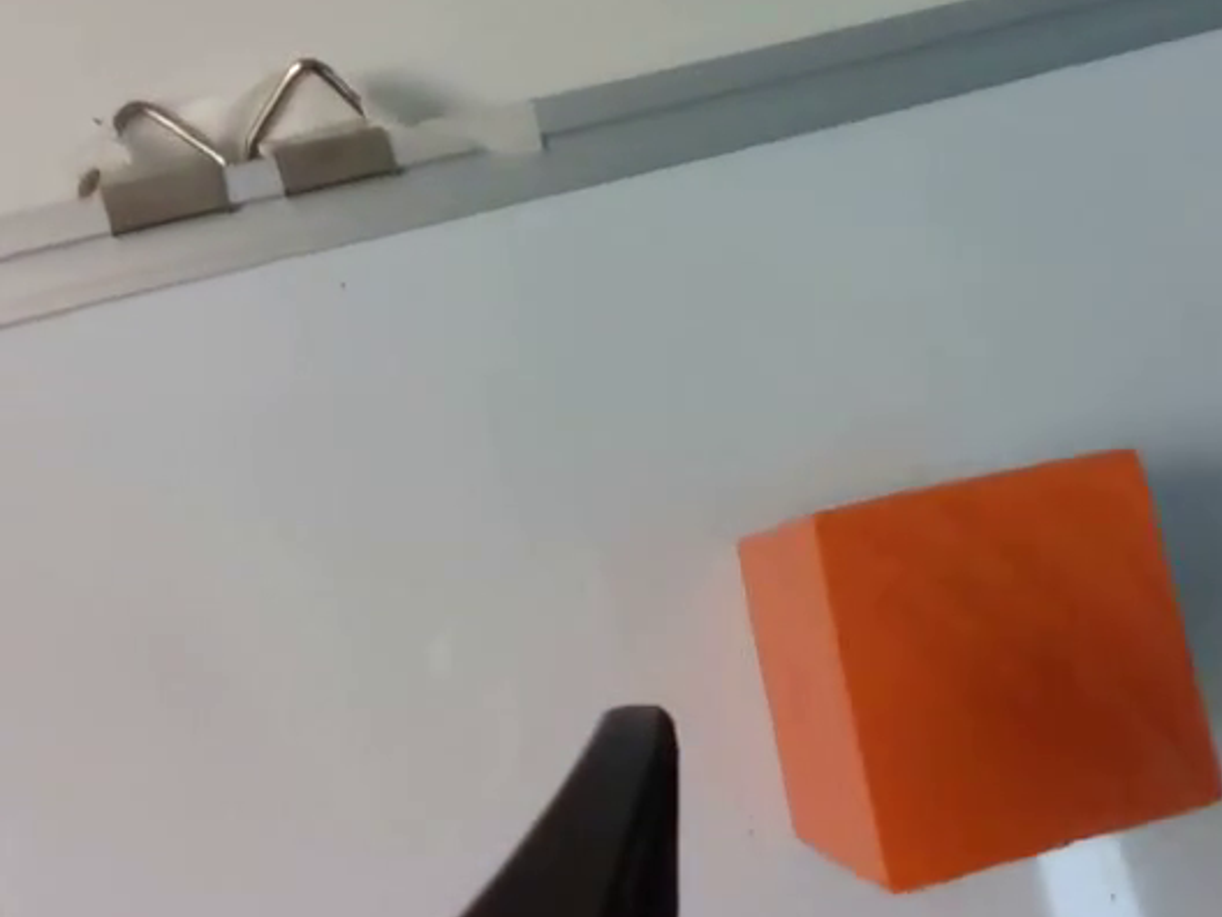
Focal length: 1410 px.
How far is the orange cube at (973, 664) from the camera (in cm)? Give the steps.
Actual size ≈ 5.1 cm
Edge pixels: (930, 486), (1021, 857)
Size in the image = √((1021 - 930)² + (857 - 486)²) = 382 px
Distance = focal length × actual size / size in the image = 1410 × 5.1 / 382 = 18.8 cm
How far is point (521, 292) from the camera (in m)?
0.252
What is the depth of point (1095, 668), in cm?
19.9
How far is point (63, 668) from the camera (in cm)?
22.5
